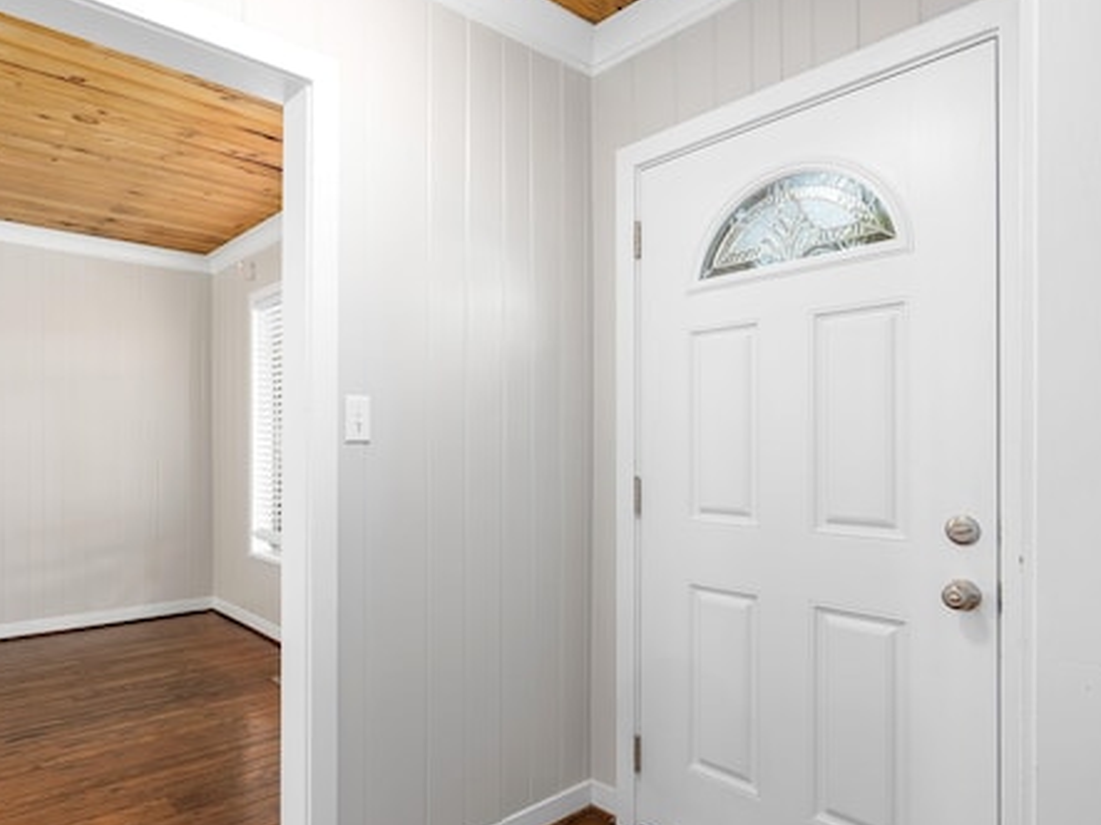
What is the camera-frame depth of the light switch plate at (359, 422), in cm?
179.2
